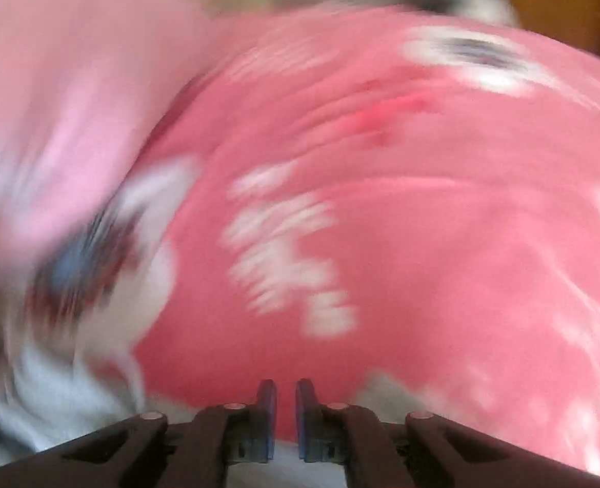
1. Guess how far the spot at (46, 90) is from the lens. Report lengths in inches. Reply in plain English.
In this image, the depth of the spot at (46, 90) is roughly 7.4 inches.
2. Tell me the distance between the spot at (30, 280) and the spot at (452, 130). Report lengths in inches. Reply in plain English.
Between the spot at (30, 280) and the spot at (452, 130), the distance is 15.9 inches.
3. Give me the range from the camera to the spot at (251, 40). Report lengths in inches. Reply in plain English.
From the viewpoint of this photo, the spot at (251, 40) is 19.5 inches away.
